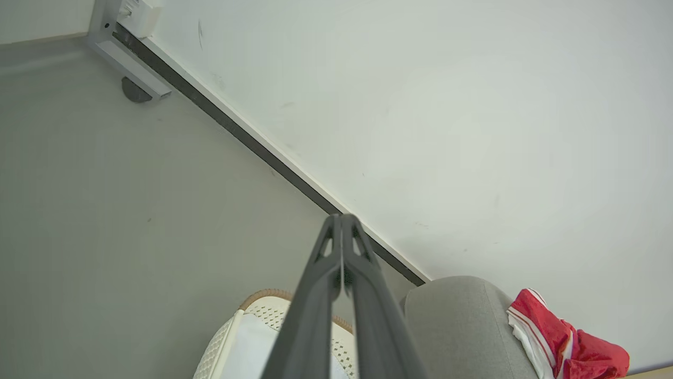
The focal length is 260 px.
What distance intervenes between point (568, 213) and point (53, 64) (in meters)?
1.37

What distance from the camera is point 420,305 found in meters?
0.69

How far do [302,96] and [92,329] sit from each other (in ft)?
2.08

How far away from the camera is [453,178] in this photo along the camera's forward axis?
2.509 feet

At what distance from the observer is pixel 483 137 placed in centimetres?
68.7

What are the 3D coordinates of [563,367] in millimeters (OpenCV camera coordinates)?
(442, 346, 465)

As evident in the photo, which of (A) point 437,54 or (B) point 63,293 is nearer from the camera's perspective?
(B) point 63,293

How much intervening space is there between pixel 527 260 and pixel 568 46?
678 mm

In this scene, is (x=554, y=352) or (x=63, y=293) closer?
(x=63, y=293)

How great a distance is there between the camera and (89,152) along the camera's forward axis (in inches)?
19.04

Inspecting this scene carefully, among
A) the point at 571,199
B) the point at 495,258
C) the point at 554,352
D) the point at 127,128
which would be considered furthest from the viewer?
the point at 495,258

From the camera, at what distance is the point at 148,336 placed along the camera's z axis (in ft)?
1.27

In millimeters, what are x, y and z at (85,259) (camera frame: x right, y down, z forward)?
(-399, 111, 389)

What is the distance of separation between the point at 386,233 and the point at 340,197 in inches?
8.52

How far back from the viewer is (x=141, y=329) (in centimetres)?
38.7

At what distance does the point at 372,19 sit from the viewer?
0.59 meters

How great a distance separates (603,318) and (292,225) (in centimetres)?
131.6

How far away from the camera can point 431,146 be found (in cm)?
72.3

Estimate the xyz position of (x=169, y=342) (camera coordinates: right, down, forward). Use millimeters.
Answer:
(-274, 252, 403)

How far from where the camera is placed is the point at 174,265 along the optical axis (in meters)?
0.48

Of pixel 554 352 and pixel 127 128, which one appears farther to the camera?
pixel 127 128

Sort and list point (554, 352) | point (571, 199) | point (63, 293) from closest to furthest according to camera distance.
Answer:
point (63, 293) → point (554, 352) → point (571, 199)

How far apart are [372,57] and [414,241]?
0.61m
